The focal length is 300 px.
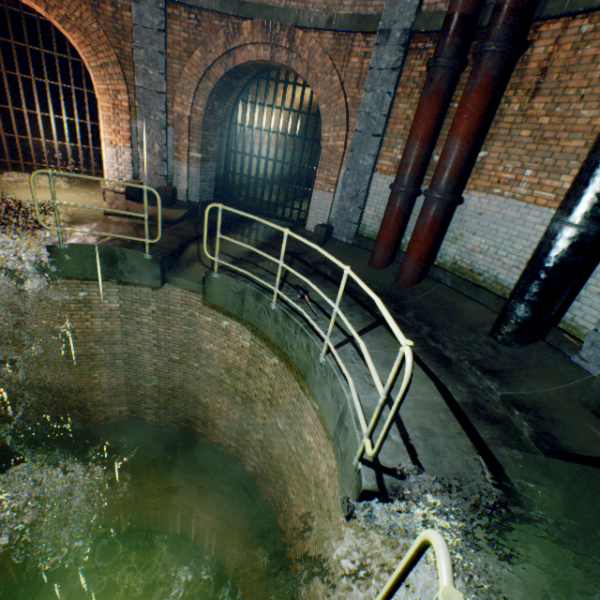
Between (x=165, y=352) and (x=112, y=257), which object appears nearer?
(x=112, y=257)

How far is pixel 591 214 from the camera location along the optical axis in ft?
12.0

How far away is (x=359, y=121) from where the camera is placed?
6.61m

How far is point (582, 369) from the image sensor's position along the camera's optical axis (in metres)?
3.94

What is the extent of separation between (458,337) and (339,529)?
128 inches

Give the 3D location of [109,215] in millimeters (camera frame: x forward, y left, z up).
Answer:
(7184, 4568, 2032)

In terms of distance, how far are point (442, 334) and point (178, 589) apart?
38.9 feet

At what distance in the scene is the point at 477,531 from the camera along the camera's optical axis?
2.56 m

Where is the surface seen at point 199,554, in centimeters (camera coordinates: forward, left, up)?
(1018, 342, -864)

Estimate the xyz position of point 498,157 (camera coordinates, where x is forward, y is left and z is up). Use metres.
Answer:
(5.16, -3.41, 2.46)

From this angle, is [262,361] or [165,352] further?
[165,352]

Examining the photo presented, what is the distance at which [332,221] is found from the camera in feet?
25.7

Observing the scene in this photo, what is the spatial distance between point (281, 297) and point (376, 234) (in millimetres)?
3359

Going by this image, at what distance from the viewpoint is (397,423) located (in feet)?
10.1

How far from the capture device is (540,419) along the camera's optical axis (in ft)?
11.1

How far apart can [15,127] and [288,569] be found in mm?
13368

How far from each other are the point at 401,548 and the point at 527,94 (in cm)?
639

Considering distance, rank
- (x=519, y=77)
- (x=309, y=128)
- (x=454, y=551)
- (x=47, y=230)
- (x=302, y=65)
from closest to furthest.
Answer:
(x=454, y=551) < (x=519, y=77) < (x=47, y=230) < (x=302, y=65) < (x=309, y=128)

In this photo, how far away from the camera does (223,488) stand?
8531mm

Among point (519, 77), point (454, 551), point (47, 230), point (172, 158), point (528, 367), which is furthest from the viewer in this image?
point (172, 158)

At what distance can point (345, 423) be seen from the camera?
322 centimetres

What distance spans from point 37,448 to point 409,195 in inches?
415

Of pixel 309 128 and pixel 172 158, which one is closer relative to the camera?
pixel 172 158
